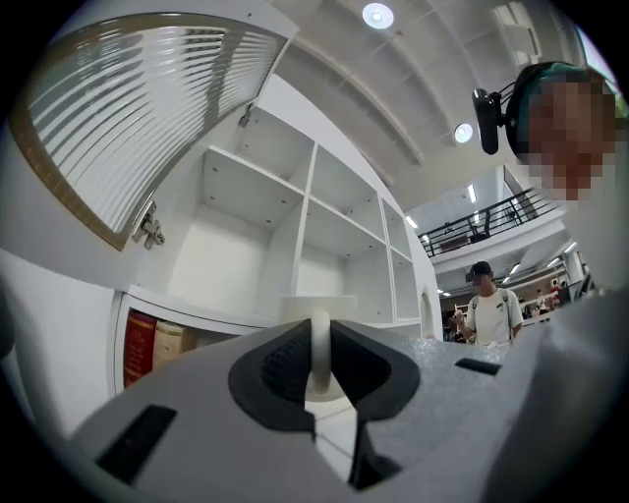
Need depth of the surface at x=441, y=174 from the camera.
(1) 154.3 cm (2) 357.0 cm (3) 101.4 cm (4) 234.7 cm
(2) 357.0 cm

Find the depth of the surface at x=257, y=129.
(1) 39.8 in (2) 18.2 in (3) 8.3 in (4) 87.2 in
(2) 18.2 in

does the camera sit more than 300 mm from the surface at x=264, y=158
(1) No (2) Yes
(2) Yes

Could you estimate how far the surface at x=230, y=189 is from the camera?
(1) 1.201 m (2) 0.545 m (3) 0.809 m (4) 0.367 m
(4) 0.367 m

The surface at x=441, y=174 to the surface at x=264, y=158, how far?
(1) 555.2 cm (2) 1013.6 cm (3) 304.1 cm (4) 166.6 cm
(1) 555.2 cm

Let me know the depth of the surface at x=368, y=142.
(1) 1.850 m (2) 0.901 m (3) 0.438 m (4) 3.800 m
(4) 3.800 m

